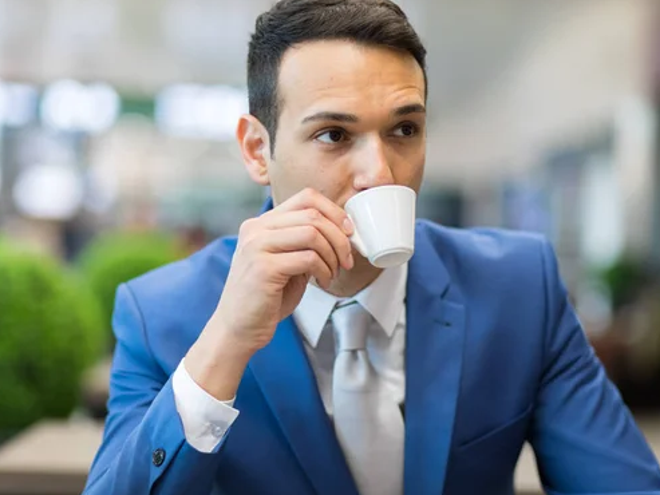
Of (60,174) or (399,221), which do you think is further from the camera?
(60,174)

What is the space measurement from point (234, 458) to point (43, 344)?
5.65 feet

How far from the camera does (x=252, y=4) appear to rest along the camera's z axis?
28.9ft

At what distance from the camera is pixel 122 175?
66.7ft

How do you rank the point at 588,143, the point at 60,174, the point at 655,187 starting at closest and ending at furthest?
the point at 655,187 → the point at 588,143 → the point at 60,174

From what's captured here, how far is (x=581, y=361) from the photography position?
153 cm

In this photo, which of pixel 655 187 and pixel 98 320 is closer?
pixel 98 320

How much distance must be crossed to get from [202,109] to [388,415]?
1134cm

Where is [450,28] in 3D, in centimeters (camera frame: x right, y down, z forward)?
(136, -246, 1034)

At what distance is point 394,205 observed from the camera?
45.9 inches

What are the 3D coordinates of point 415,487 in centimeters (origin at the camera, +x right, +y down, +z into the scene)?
(13, 37, 141)

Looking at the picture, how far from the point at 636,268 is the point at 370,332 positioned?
6.87 m

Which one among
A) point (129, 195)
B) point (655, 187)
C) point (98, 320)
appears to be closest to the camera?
point (98, 320)

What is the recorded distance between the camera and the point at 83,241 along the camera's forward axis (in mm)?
15351

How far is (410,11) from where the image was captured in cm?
928

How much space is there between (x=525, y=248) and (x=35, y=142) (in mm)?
11626

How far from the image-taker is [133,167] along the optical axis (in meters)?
20.4

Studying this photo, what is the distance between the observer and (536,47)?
1149cm

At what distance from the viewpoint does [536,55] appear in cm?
1185

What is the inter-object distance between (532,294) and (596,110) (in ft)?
30.9

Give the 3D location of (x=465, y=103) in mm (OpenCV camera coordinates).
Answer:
(2492, -2653, 16919)

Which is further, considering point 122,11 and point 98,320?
point 122,11

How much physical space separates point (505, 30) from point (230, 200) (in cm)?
1463
